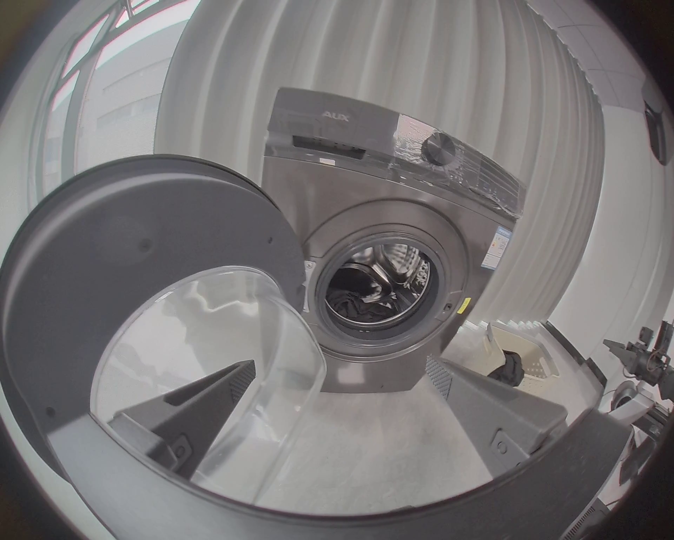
Relative to the camera, pixel [381, 126] sits at a depth of 24.4 centimeters.
The depth gap between pixel [245, 184] and the farther pixel [255, 141] is 42.2 centimeters.
The range from the camera to pixel [328, 261] is 36.7 centimeters.
Of pixel [331, 111] and pixel [344, 322], nearest the camera position is pixel [331, 111].
Relative to the camera, pixel [381, 182] sits at a depth of 29.0 centimeters.
